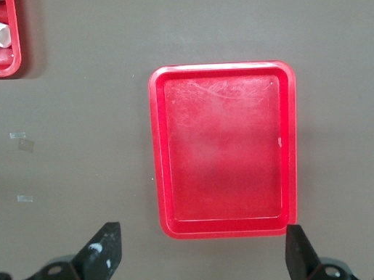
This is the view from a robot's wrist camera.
Measured across, the tray at (223, 149) comes to 27.2 cm.
